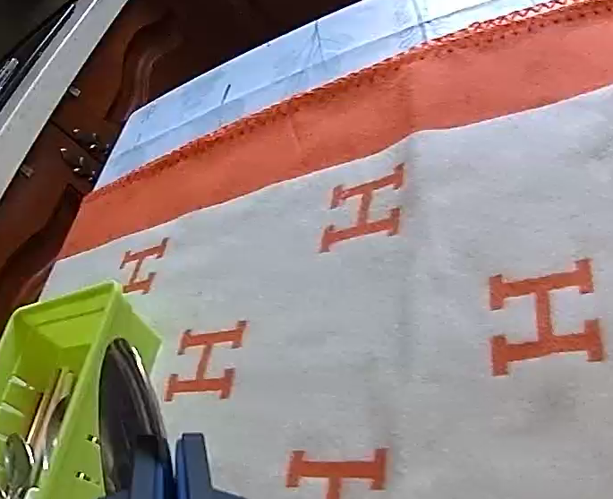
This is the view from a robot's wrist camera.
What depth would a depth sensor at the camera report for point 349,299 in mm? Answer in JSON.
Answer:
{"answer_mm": 259}
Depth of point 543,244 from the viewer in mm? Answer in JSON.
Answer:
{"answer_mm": 220}
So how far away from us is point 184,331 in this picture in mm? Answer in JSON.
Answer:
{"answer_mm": 305}
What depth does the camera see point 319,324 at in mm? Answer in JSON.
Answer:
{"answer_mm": 259}
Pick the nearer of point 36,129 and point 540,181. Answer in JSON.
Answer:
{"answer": "point 540,181"}
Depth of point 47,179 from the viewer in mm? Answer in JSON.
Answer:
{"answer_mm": 550}
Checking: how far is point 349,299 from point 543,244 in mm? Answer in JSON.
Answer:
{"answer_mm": 95}
